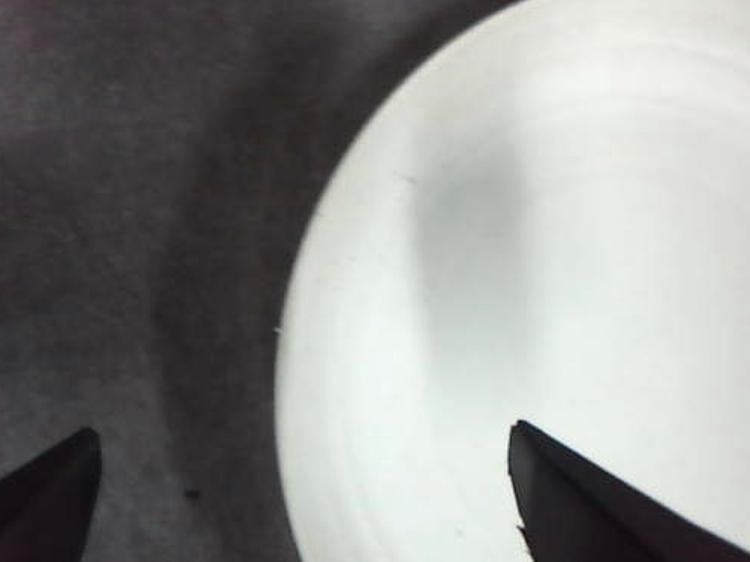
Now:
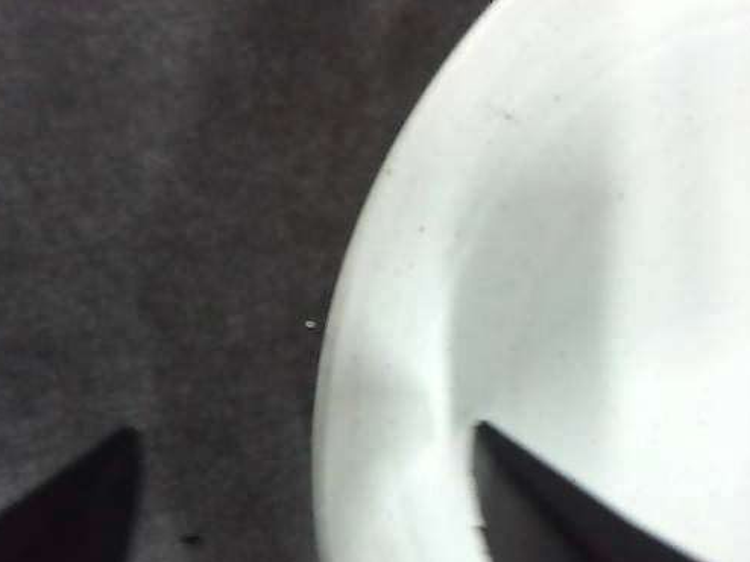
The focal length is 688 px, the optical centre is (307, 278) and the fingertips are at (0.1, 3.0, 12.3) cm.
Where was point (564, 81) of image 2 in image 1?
[448, 155]
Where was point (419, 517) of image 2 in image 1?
[359, 468]
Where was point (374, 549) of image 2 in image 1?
[327, 499]
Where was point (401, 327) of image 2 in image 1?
[341, 331]
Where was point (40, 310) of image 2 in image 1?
[83, 321]
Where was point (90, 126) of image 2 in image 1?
[121, 191]
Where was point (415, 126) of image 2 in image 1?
[338, 184]
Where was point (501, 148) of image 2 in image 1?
[407, 202]
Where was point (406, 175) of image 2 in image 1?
[335, 218]
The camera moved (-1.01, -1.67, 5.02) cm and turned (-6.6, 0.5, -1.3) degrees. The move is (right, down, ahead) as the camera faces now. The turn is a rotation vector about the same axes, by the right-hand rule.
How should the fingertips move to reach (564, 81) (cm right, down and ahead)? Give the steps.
Same point in image 1: (448, 155)
Lens distortion: small
Without the rotation = (448, 155) rotated by (6.6, -0.5, 1.3) degrees = (449, 75)
Parallax in x = 449 - 564 = -115 px
Pixels from centre = 449 - 307 = 142 px
Depth = (focal length · move right - pixels from centre · move ahead) / parallax = (688 · (-1.01) - 142 · 5.02) / (-115) = (-694.88 - 712.84) / (-115) = -1407.72 / (-115) = 12.2 cm
Right of the camera = (x - centre x) · depth / focal length = (564 - 307) · 12.2 / 688 = 4.6 cm
Down from the camera = (y - centre y) · depth / focal length = (81 - 278) · 12.2 / 688 = -3.5 cm
From the fingertips = (right, down, depth) - fingertips = (4.6, -3.5, 12.2) - (0.1, 3.0, 12.3) = (4.5, -6.5, -0.1) cm
Would the fingertips close on that exact spot? no
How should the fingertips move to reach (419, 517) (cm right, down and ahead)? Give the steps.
Same point in image 1: (359, 468)
Lens distortion: small
Without the rotation = (359, 468) rotated by (6.6, -0.5, 1.3) degrees = (348, 386)
Parallax in y = 386 - 517 = -131 px
Pixels from centre = 386 - 278 = 108 px
Depth = (focal length · move down - pixels from centre · move ahead) / parallax = (688 · (-1.67) - 108 · 5.02) / (-131) = (-1148.96 - 542.16) / (-131) = -1691.12 / (-131) = 12.9 cm
Right of the camera = (x - centre x) · depth / focal length = (419 - 307) · 12.9 / 688 = 2.1 cm
Down from the camera = (y - centre y) · depth / focal length = (517 - 278) · 12.9 / 688 = 4.5 cm
From the fingertips = (right, down, depth) - fingertips = (2.1, 4.5, 12.9) - (0.1, 3.0, 12.3) = (2.0, 1.5, 0.6) cm
Would the fingertips close on that exact spot? maybe
